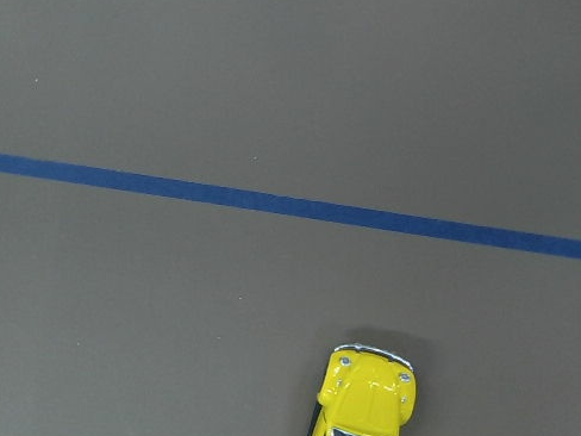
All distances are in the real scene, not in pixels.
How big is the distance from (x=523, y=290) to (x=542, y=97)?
0.10 m

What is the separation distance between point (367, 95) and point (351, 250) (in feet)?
0.28

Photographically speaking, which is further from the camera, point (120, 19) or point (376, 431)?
point (120, 19)

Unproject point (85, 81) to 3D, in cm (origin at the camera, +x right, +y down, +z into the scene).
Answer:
(-11.1, -7.4, 29.6)

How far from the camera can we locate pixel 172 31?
11.57 inches

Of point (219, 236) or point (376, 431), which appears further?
point (219, 236)

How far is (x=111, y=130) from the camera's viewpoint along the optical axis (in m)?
0.30

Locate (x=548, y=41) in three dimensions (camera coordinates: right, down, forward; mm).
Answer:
(137, -94, 293)

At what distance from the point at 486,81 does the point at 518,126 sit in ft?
0.10

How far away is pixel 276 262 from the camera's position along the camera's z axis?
0.995 feet

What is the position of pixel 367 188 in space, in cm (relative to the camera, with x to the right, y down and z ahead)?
(4.2, -1.6, 30.0)

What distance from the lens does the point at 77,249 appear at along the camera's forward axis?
0.30m

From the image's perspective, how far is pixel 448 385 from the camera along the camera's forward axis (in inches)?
12.12

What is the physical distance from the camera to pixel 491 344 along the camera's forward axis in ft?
1.00

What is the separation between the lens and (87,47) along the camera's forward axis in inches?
11.59

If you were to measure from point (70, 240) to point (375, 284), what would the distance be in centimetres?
16.9

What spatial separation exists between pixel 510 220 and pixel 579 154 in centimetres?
5.1

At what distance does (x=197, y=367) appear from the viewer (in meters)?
0.31

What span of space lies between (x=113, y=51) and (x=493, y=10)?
20.4 centimetres

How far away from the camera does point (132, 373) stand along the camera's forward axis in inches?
12.13
